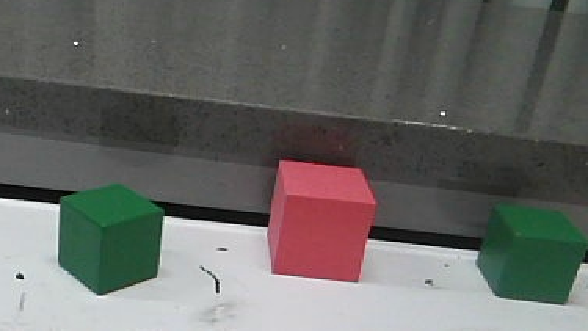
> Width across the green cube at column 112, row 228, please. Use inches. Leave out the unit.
2.5
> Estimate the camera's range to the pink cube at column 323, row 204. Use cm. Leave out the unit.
49.6
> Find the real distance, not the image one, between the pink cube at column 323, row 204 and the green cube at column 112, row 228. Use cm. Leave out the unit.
13.9
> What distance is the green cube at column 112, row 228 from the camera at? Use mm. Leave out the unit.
457
